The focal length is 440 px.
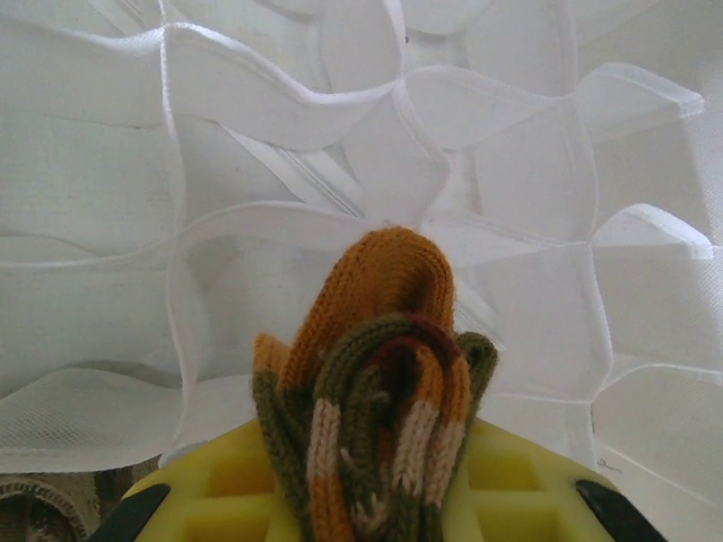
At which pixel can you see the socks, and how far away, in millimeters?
(373, 411), 70 millimeters

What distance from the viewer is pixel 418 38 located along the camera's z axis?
0.778 feet

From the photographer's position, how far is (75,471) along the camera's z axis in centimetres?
12.0

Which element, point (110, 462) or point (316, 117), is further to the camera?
point (316, 117)

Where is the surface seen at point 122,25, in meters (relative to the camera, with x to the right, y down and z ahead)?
(-0.106, -0.108, 0.191)

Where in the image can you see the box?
(282, 215)

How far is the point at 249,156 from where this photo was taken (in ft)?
0.690

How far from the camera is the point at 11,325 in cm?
17.5

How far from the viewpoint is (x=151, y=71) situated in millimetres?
134

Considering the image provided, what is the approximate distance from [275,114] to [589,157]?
127 millimetres

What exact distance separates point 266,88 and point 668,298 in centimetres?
18.6

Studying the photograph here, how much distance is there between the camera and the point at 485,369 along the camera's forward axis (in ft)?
0.255

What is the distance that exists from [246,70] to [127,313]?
11.7 centimetres

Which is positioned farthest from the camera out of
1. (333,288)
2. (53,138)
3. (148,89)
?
(53,138)

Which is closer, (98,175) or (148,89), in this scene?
(148,89)

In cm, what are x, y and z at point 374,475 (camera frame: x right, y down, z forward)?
(0.1, 3.0, 6.4)

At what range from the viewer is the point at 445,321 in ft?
0.273

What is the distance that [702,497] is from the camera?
0.193m

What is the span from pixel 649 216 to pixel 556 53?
7.9 cm
